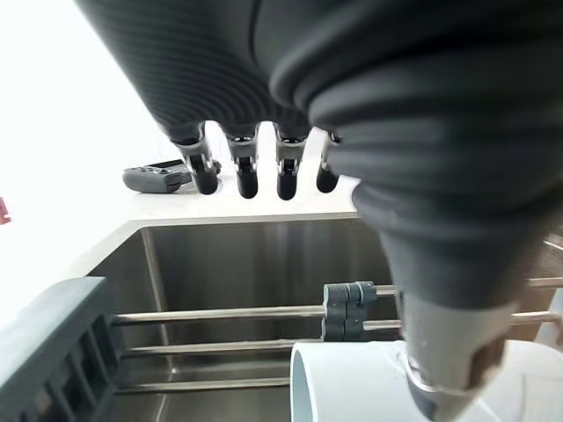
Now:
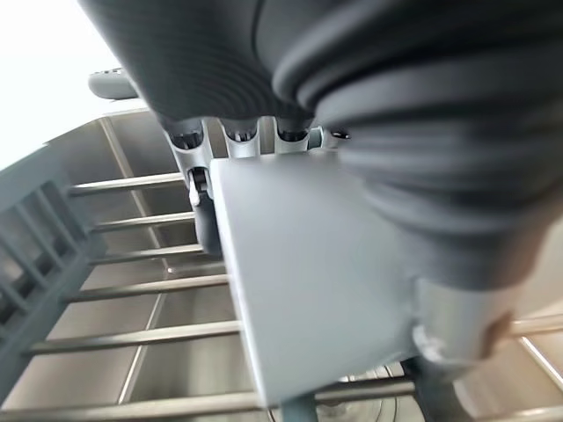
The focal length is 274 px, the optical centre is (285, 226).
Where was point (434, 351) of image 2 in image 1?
on the gripper
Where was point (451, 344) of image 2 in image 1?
on the gripper
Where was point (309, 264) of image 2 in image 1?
out of view
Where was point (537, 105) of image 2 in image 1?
on the gripper
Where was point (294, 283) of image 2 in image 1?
out of view
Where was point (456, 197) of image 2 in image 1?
on the gripper
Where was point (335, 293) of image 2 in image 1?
out of view
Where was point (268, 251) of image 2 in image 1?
out of view
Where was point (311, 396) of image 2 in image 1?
out of view
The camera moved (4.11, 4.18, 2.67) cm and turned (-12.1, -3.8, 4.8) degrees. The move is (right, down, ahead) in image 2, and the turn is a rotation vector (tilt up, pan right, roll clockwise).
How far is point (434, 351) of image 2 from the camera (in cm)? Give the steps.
Match in image 1: it moves with the camera, so can't triangulate
Depth ~ 8.1 cm
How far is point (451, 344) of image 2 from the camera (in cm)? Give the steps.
Match in image 1: it moves with the camera, so can't triangulate
Depth ~ 7.7 cm
